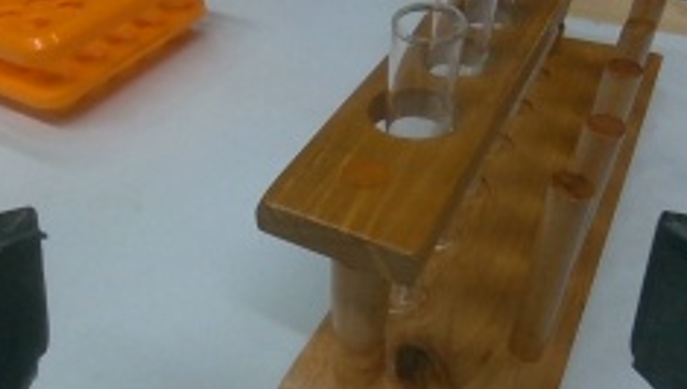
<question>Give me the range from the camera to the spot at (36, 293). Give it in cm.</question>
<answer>7.7</answer>
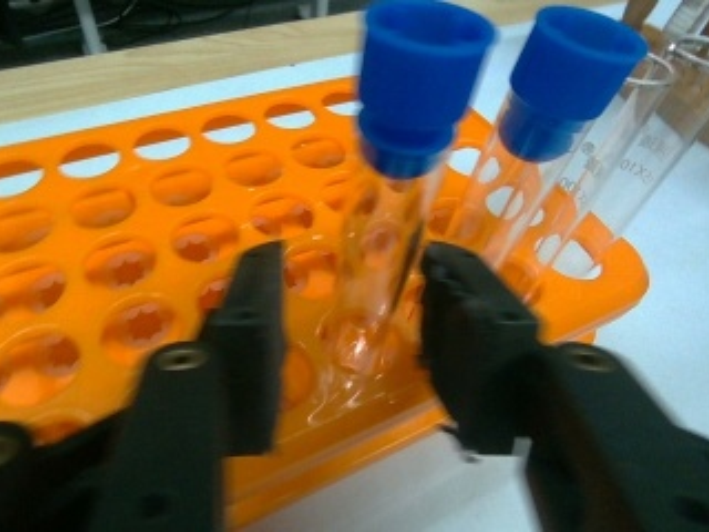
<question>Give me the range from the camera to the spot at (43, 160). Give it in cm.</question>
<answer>13.8</answer>
